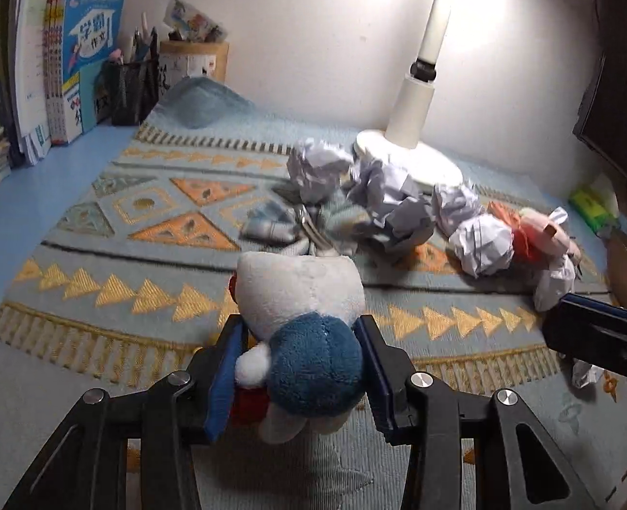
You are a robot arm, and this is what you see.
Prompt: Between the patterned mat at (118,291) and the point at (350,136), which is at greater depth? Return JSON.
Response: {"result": "point at (350,136)"}

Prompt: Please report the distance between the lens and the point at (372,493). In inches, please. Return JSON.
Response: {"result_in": 4.0}

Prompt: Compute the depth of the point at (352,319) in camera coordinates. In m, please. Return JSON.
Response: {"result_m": 0.111}

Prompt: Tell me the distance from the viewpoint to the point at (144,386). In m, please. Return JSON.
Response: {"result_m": 0.118}

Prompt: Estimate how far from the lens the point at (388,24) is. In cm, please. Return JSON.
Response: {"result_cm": 32.1}

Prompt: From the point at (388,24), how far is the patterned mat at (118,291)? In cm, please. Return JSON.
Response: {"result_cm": 44.9}

